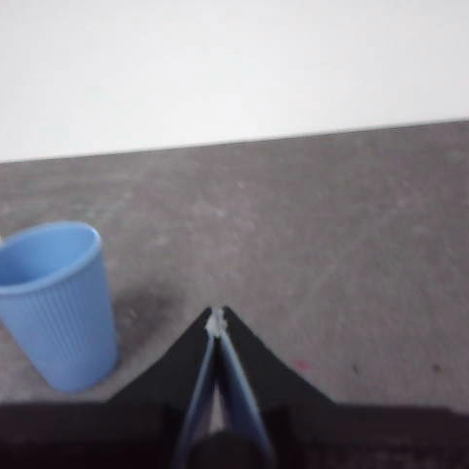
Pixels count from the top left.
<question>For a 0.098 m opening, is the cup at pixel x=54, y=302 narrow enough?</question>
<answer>Yes.</answer>
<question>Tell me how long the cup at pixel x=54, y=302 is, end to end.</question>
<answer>0.121 m.</answer>
